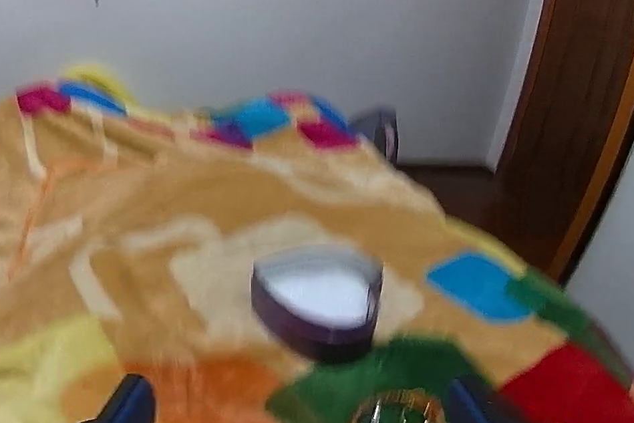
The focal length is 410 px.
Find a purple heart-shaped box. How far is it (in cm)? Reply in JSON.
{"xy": [317, 304], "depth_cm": 28.8}
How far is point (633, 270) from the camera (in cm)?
92.3
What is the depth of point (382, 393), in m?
0.254
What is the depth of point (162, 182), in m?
0.406
